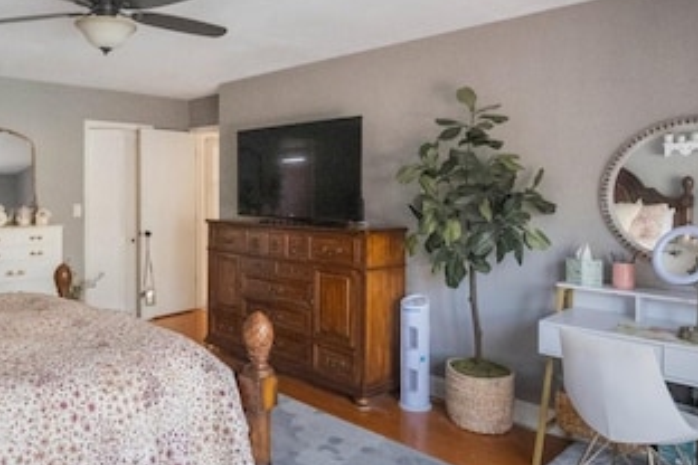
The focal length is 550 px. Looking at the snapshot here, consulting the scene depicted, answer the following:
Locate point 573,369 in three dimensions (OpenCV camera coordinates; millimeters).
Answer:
(843, 542, 2598)

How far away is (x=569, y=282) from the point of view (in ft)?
11.0

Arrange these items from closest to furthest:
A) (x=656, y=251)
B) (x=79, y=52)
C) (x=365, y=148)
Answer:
1. (x=656, y=251)
2. (x=79, y=52)
3. (x=365, y=148)

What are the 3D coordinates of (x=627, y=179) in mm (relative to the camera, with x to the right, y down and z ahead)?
(1348, -293, 3309)

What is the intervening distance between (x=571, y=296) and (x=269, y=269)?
1861mm

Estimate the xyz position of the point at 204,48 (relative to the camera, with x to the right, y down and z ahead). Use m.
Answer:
(-1.01, -1.29, 3.62)

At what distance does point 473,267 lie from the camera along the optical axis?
3.46m

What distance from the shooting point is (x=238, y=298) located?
14.0 ft

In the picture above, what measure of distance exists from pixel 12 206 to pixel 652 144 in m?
4.49

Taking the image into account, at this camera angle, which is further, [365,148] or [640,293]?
[365,148]

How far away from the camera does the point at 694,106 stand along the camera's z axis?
10.3ft

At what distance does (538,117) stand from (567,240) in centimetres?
72

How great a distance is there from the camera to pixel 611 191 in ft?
11.0

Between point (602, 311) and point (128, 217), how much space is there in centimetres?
401

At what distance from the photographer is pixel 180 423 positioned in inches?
69.7

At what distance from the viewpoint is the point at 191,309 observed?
5.91 metres

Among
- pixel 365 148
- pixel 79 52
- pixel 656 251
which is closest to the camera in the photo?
pixel 656 251

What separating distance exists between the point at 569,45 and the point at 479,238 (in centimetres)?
117

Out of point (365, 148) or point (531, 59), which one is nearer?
point (531, 59)

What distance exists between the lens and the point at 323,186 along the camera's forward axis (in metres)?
4.11

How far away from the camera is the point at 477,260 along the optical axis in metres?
3.43

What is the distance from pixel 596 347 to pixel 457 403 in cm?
121
